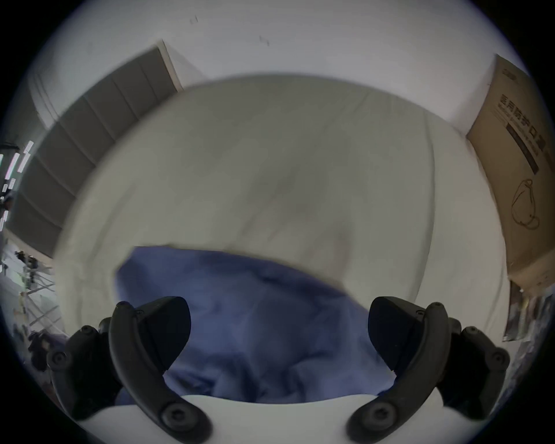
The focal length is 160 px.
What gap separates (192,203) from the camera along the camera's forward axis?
0.22 metres

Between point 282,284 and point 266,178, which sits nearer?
point 282,284

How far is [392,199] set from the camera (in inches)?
7.59

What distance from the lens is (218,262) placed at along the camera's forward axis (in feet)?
0.56

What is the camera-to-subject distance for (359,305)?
0.466 ft

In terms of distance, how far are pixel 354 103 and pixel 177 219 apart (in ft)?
1.58

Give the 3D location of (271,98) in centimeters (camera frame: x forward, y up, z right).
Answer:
(36.0, 33.4, -1.6)

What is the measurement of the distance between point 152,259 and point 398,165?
1.327 feet

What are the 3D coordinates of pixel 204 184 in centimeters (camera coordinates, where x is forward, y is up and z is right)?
(23.3, 5.9, -11.3)

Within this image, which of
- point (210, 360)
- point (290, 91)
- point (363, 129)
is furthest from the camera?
point (290, 91)

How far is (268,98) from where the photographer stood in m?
0.36

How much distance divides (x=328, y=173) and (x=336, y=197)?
0.04 m

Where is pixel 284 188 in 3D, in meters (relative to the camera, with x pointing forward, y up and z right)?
(0.214, 0.045, 0.009)

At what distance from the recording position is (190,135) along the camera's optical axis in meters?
0.31

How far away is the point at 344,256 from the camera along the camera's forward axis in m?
0.17

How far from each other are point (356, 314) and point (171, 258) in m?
0.22

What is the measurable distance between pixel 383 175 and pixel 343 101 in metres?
0.27

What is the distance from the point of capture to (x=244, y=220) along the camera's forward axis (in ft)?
0.65

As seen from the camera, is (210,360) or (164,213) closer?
(210,360)

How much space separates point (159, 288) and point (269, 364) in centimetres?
15.7

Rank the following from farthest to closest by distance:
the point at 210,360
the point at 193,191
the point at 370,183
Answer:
the point at 193,191 → the point at 370,183 → the point at 210,360

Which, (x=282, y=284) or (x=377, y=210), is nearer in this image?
(x=282, y=284)

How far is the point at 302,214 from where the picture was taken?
19.4 centimetres
